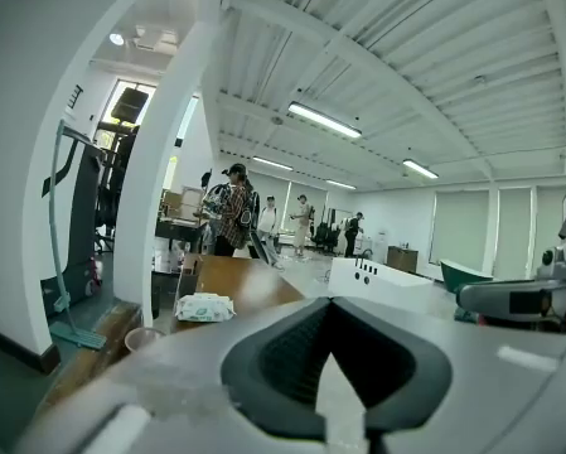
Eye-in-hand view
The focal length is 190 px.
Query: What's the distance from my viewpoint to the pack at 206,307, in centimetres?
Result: I'd say 62.8 centimetres.
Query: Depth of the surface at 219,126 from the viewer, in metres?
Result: The surface at 219,126 sits about 4.035 metres away.
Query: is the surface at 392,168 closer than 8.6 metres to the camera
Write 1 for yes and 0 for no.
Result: 1
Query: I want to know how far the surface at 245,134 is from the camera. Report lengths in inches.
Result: Looks like 165.9 inches.
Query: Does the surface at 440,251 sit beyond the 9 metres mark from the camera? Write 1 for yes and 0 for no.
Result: 0
